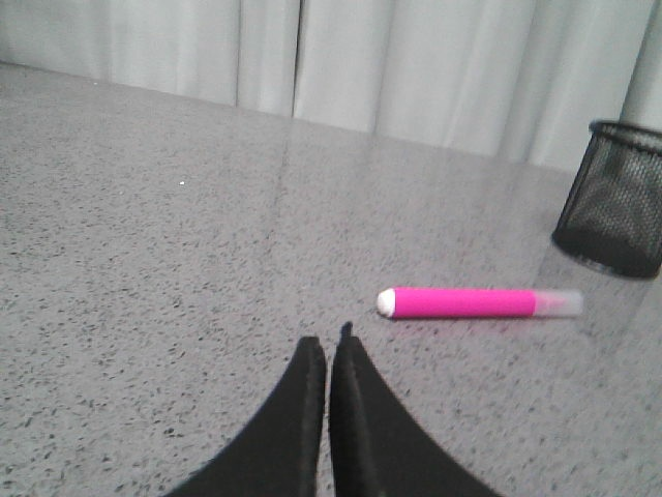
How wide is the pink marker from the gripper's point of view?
1.5 cm
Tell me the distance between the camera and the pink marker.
27.3 cm
